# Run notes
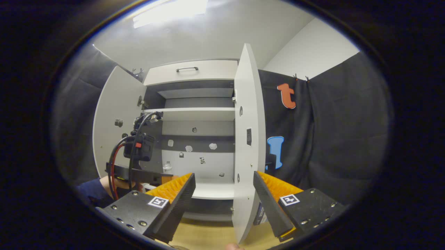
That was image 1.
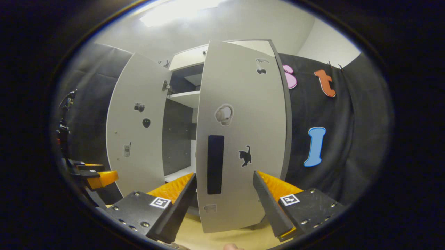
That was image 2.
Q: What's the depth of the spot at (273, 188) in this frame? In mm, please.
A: 97
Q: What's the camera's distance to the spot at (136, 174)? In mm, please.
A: 284
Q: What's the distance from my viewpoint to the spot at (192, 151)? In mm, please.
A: 695
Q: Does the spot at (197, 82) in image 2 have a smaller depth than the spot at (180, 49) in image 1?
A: yes
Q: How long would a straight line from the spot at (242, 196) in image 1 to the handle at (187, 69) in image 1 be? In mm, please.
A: 635
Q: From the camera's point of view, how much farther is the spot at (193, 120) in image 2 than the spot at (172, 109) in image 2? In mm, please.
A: 183
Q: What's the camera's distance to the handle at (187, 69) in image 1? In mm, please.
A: 463
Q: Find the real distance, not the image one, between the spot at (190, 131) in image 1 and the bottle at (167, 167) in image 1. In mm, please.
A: 336
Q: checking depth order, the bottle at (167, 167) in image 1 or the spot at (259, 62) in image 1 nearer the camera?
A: bottle at (167, 167) in image 1
